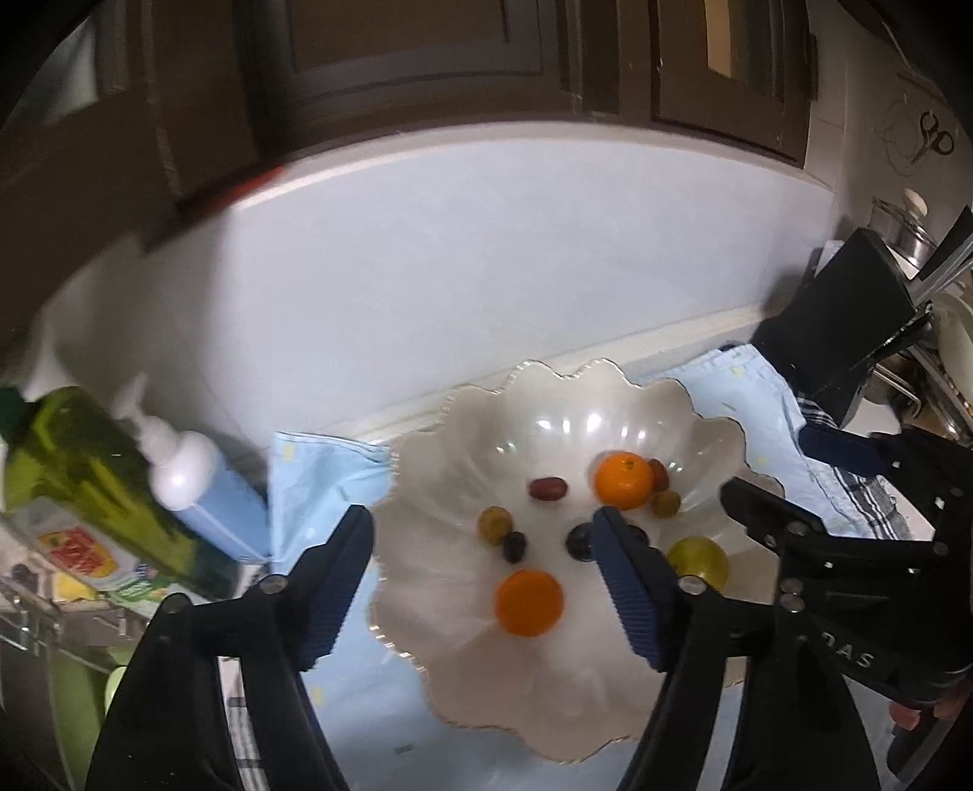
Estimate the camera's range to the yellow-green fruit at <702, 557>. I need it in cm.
19.6 centimeters

